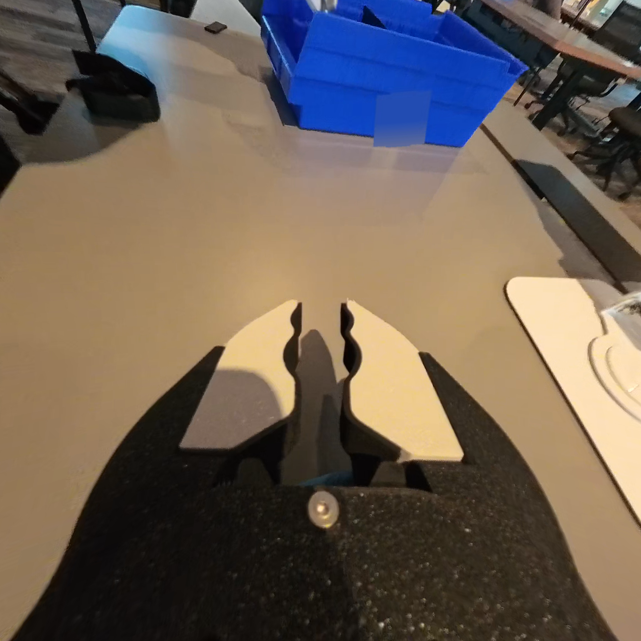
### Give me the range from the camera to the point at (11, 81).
Roughly 27.8 cm from the viewpoint.

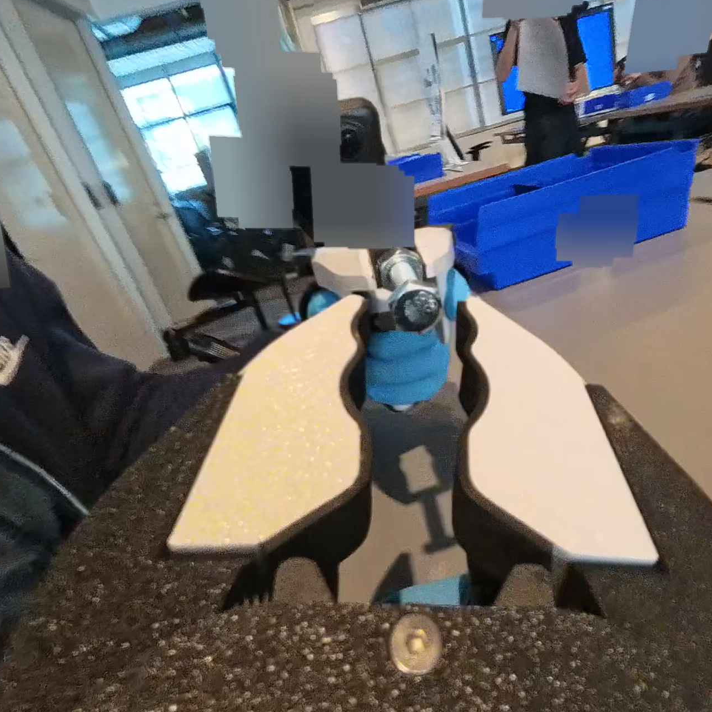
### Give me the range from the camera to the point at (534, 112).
Roughly 253.6 cm from the viewpoint.

